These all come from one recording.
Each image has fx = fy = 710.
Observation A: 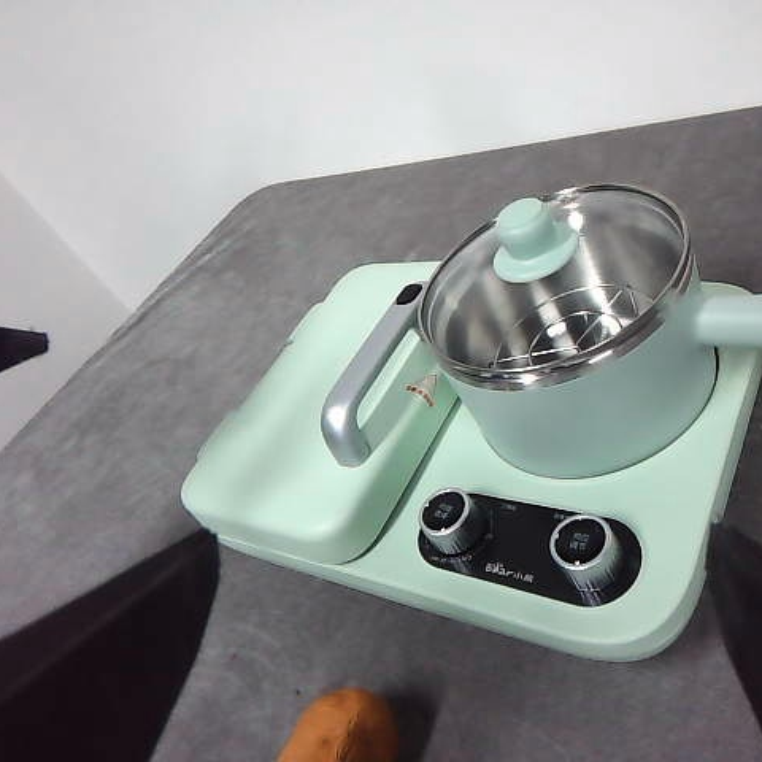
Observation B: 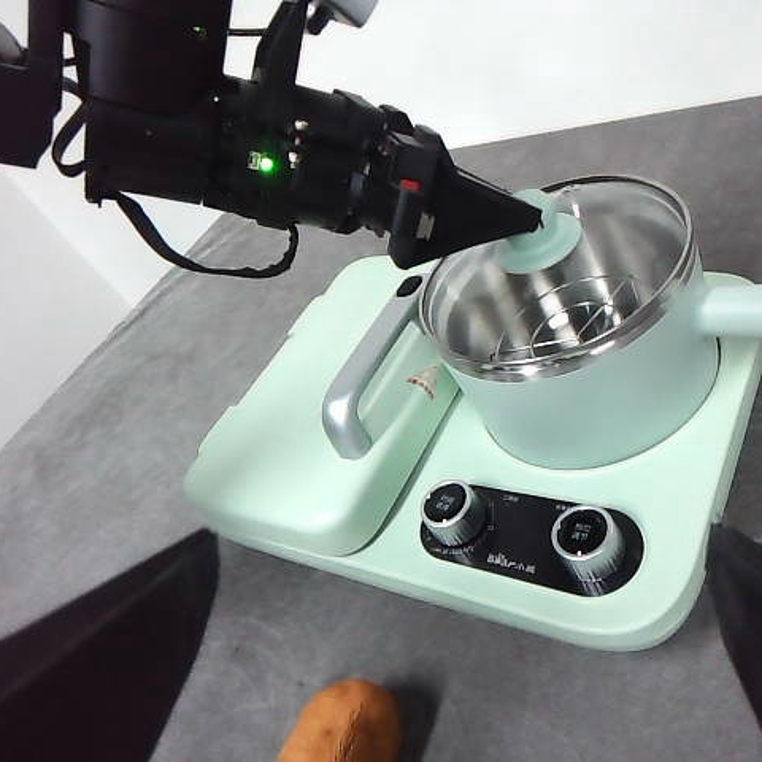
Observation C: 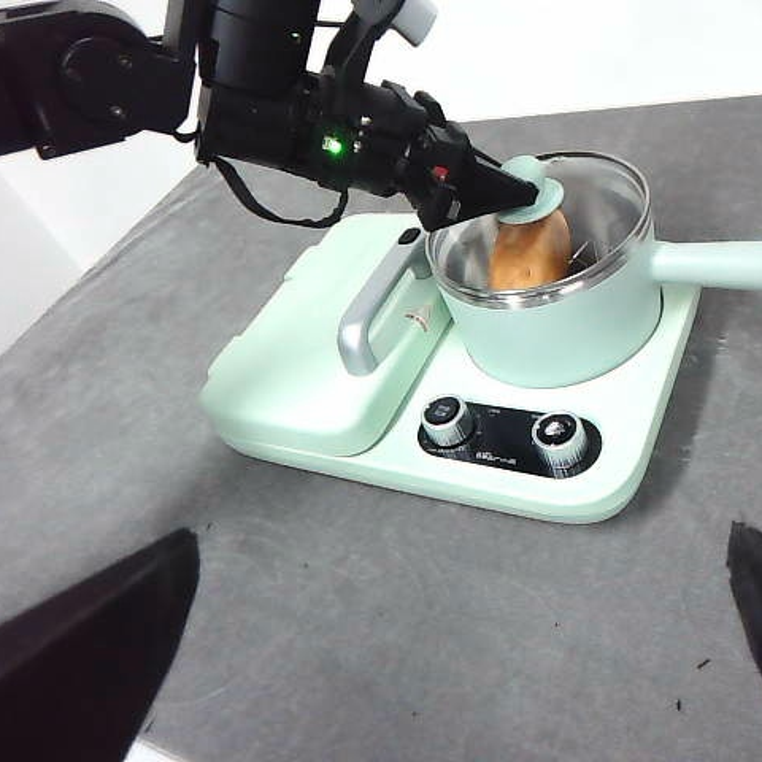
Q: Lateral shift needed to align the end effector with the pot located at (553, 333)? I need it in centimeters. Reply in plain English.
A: 6.0 centimetres right to line up with the pot located at (553, 333).
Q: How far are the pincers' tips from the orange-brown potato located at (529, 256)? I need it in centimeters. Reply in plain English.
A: Something like 38.8 centimetres.
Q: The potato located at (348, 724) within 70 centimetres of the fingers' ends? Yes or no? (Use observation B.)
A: yes
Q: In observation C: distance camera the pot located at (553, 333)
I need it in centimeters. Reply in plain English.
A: Maybe 47.1 centimetres.
